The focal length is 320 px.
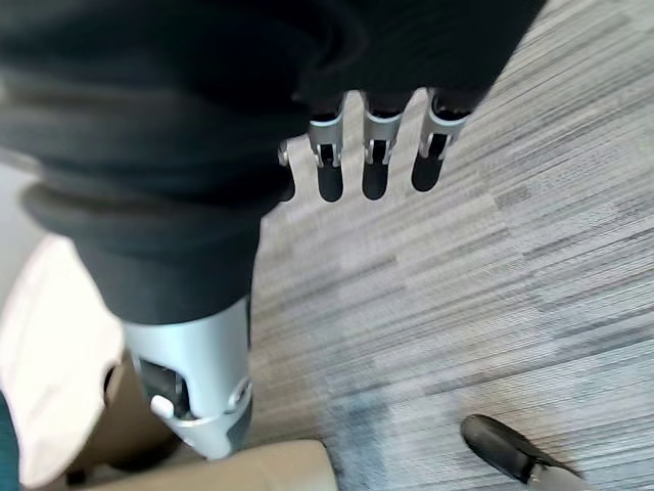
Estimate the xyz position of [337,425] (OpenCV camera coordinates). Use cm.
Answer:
(4.8, 33.4, 65.5)

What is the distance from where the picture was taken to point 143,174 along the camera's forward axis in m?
0.05

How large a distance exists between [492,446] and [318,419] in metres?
0.32

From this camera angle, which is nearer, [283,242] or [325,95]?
[325,95]

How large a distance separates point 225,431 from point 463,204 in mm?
662

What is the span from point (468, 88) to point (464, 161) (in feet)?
2.18

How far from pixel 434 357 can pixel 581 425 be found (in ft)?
0.74

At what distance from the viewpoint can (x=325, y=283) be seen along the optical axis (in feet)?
2.43

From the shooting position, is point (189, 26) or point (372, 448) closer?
point (189, 26)

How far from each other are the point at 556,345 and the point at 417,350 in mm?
218

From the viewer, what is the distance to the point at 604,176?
0.54 meters

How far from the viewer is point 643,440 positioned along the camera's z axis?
0.45m

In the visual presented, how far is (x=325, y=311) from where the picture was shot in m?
0.72

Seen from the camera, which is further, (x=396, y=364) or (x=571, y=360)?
(x=396, y=364)

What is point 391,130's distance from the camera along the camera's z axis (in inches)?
5.68

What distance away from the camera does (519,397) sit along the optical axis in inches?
20.86

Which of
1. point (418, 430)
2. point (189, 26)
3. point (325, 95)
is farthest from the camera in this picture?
point (418, 430)

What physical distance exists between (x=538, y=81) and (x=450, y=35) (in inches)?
30.40

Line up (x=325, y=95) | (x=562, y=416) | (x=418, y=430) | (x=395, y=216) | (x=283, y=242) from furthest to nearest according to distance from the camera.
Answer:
(x=283, y=242) → (x=395, y=216) → (x=418, y=430) → (x=562, y=416) → (x=325, y=95)

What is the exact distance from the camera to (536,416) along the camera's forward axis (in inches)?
20.23

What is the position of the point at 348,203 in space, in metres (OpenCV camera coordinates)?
(0.084, -0.137, 0.764)

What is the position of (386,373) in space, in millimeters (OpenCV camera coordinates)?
(143, 223, 633)

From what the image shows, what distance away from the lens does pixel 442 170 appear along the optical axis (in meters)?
0.68
